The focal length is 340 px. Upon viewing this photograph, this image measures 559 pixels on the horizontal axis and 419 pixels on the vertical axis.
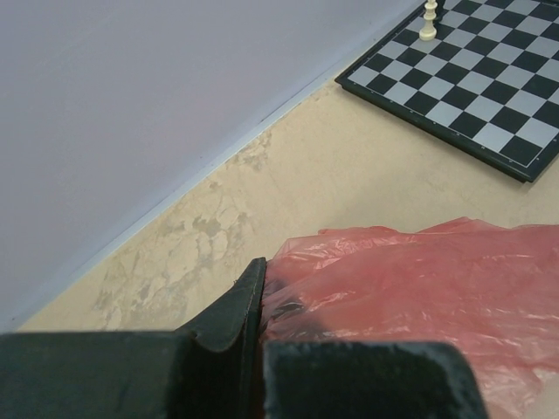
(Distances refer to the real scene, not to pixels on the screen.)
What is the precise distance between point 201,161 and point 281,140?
0.448 feet

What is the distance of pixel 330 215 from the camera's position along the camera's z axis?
457mm

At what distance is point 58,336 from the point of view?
0.034m

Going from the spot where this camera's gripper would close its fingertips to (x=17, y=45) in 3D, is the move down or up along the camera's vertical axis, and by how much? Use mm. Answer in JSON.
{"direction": "up", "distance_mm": 190}

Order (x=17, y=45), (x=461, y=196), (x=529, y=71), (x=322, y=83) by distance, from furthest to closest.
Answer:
1. (x=322, y=83)
2. (x=529, y=71)
3. (x=461, y=196)
4. (x=17, y=45)

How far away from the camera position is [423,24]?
0.564m

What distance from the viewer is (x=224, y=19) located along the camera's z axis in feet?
1.472

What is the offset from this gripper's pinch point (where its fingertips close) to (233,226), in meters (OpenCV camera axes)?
(-0.065, -0.004, 0.337)

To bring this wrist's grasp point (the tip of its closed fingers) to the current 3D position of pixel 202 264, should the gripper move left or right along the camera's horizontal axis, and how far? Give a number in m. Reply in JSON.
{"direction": "left", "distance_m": 0.105}

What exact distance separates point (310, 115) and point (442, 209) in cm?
25.5

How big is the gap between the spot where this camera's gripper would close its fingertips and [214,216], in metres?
0.367

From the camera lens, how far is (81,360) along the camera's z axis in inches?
1.25

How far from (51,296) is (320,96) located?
0.523 metres

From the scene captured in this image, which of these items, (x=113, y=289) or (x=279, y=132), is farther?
(x=279, y=132)

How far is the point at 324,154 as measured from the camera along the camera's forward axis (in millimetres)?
508

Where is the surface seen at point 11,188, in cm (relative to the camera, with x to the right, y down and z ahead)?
(-33.3, -3.0, 41.1)

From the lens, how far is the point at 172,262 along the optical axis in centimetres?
48.1

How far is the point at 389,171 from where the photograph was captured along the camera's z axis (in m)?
0.468

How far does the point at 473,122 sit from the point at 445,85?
0.078 metres

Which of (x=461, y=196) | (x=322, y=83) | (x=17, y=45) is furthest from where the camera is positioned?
(x=322, y=83)

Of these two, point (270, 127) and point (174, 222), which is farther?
point (270, 127)

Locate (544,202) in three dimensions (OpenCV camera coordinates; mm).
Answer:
(307, -12, 398)

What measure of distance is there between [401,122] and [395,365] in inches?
20.46

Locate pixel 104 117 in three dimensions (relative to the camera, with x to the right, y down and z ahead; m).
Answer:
(-0.229, -0.120, 0.428)

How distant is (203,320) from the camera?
84 mm

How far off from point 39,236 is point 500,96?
2.178 feet
